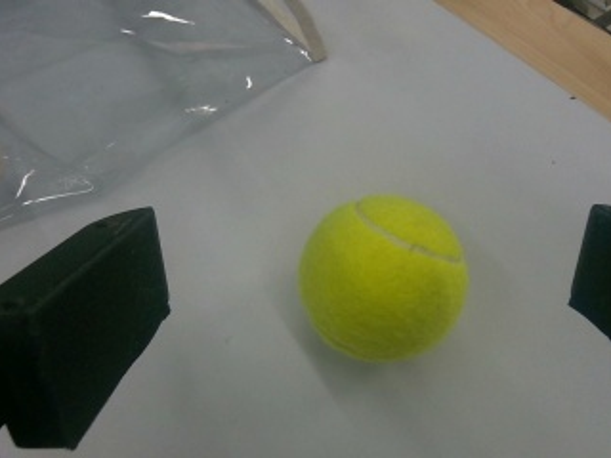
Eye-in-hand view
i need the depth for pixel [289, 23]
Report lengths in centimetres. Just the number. 29.3
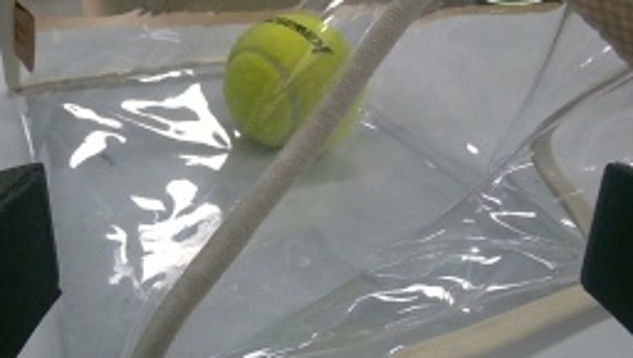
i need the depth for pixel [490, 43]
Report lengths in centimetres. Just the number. 53.9
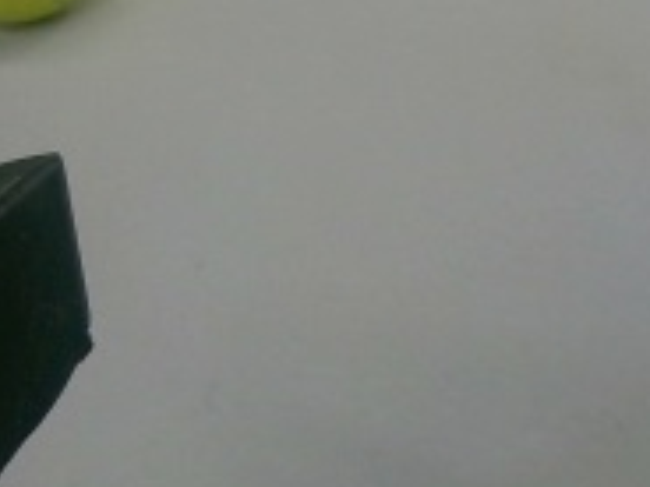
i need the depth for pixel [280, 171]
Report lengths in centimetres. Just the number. 23.3
